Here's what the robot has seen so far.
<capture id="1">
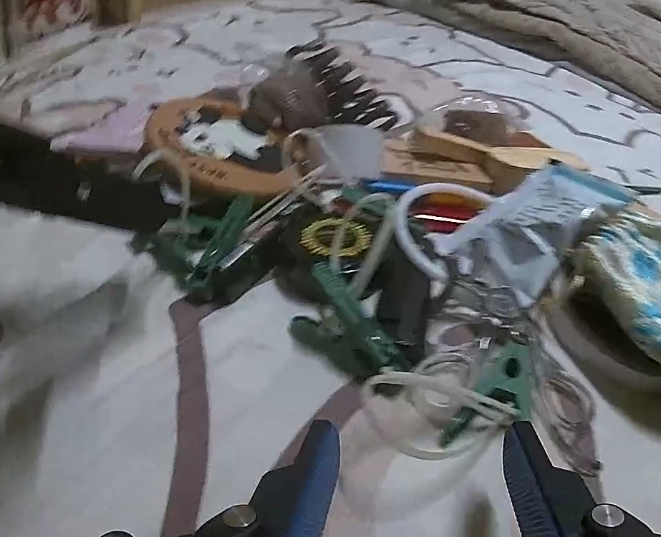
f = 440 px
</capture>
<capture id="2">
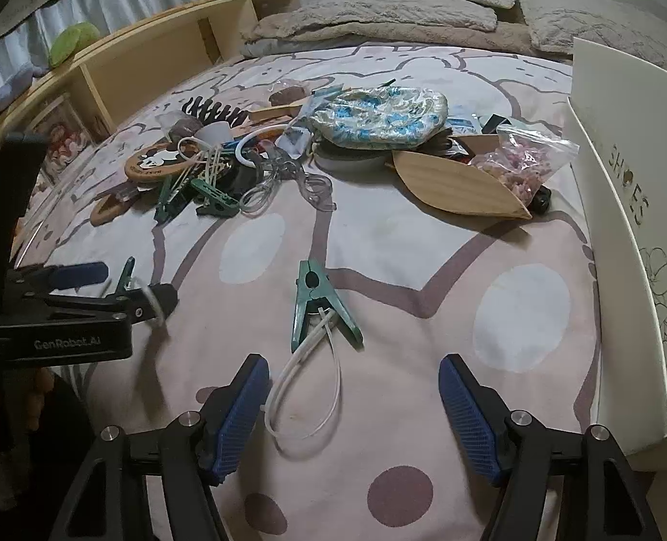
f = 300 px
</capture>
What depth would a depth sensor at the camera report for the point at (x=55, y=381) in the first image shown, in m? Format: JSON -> {"result_m": 0.149}
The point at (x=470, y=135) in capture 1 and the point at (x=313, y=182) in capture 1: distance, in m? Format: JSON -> {"result_m": 0.140}
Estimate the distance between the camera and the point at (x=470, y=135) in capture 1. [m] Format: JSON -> {"result_m": 0.301}
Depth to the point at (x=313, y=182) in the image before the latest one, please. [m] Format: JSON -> {"result_m": 0.229}
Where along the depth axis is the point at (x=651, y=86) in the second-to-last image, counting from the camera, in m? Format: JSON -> {"result_m": 0.586}
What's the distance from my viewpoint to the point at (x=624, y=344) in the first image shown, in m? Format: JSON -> {"result_m": 0.157}
